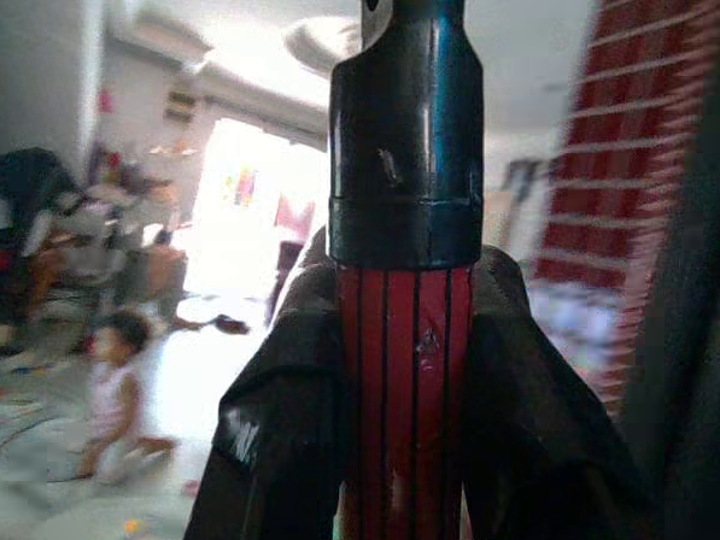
Looking through the camera, the red handle at pixel (404, 389) is about 3 in away.
Looking through the camera, point (679, 35) is about 24 in away.
Looking through the camera, point (648, 178) is about 24 in away.
Looking through the camera, point (386, 380) is about 3 in away.
Looking through the camera, point (607, 152) is about 25 in away.
